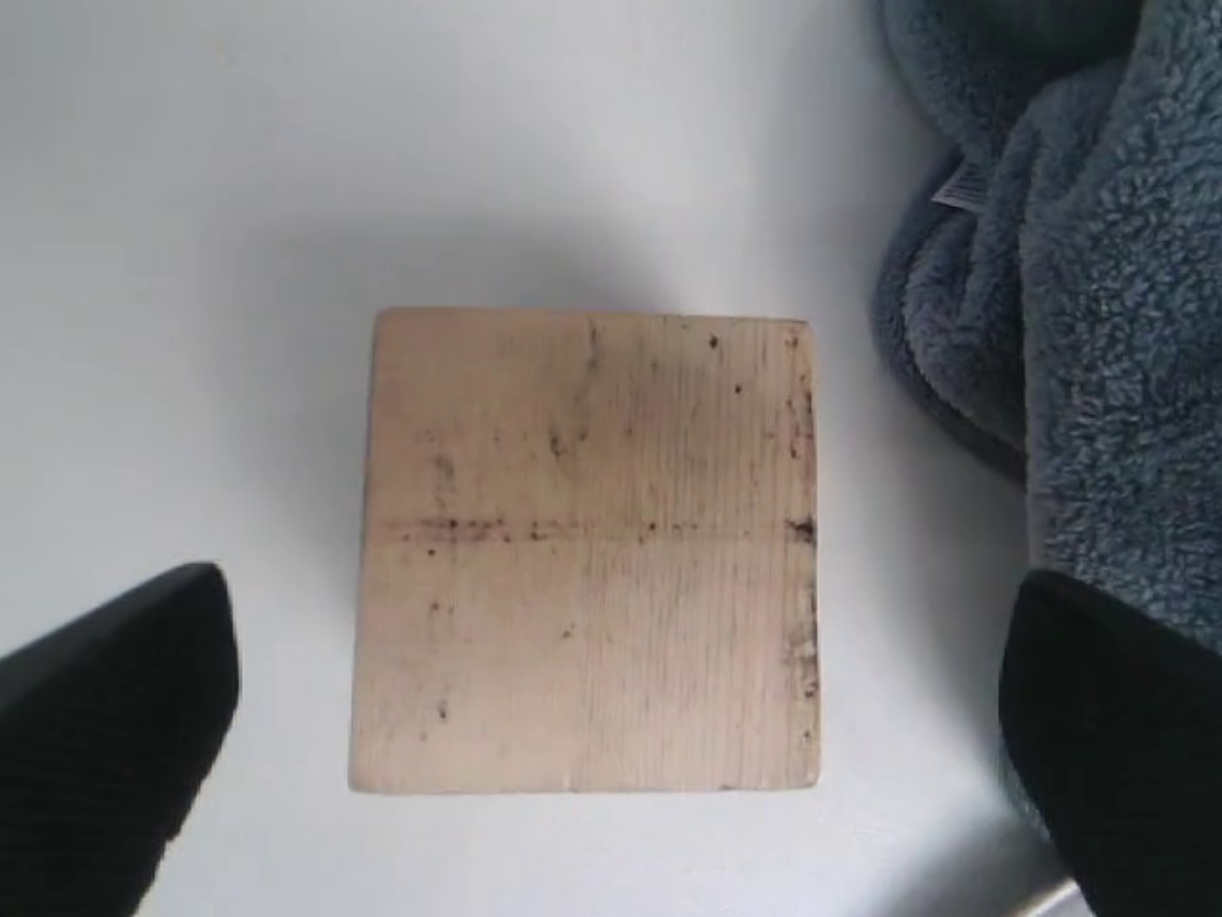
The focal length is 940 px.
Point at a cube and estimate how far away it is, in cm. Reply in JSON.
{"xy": [587, 551], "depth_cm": 15.7}
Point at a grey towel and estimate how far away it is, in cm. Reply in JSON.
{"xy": [1093, 342], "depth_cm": 17.2}
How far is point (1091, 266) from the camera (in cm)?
17.1
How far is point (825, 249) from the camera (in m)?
0.248
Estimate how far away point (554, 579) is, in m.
0.156
